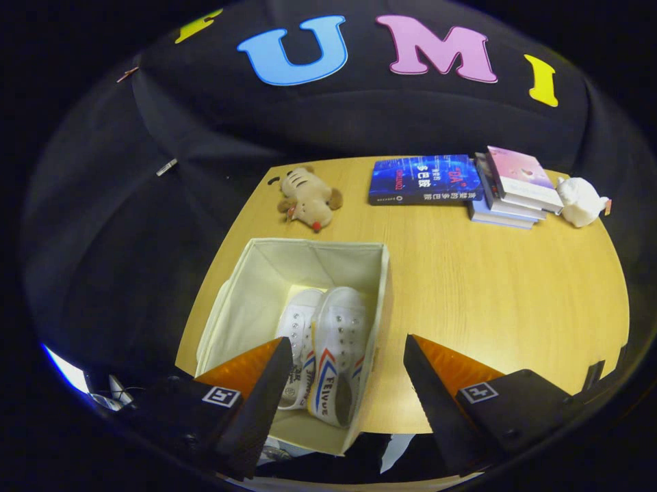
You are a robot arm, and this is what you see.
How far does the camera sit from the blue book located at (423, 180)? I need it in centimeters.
47.7 cm
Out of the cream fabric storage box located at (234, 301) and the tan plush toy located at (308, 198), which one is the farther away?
the tan plush toy
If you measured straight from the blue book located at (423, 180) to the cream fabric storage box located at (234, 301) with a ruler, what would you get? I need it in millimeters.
483 mm
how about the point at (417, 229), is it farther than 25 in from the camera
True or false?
false
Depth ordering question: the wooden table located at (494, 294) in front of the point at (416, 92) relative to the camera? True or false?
true
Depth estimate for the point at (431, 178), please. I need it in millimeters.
473 mm
